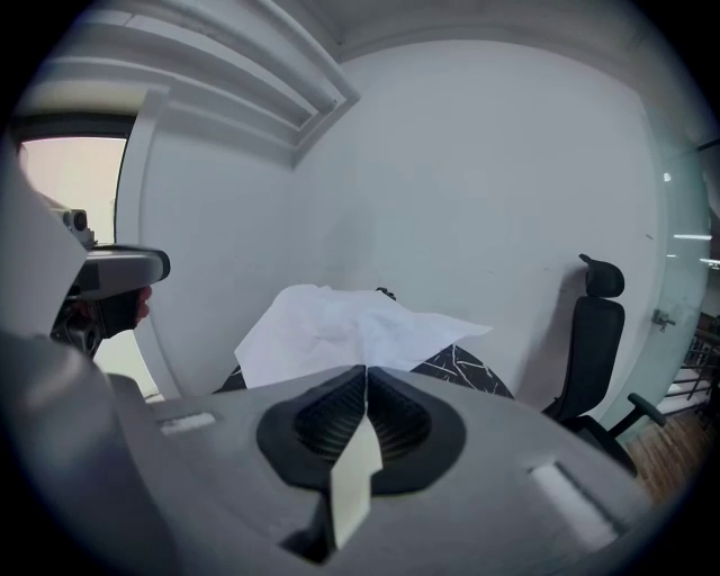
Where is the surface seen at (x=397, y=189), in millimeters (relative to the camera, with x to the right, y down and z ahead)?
(176, -488, 807)

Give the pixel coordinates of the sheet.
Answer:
[349, 327]

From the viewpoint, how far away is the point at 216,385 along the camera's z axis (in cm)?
83.2

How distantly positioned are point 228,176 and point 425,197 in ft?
3.61

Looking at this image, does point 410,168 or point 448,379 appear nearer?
point 448,379

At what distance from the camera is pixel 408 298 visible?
34.77 inches

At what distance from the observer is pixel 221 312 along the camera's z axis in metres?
0.86

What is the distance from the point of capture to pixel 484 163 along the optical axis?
1.972 feet

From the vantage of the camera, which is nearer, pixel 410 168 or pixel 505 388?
pixel 505 388

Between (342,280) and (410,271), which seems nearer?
(410,271)

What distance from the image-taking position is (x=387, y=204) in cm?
84.5

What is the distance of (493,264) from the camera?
0.68 metres

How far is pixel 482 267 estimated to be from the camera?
2.296 feet

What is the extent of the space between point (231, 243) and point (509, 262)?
148.0cm

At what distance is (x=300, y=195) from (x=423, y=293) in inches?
41.03

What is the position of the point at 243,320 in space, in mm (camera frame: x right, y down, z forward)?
(-810, 244, 999)

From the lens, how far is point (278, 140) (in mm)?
923

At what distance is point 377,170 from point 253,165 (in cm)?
78.5
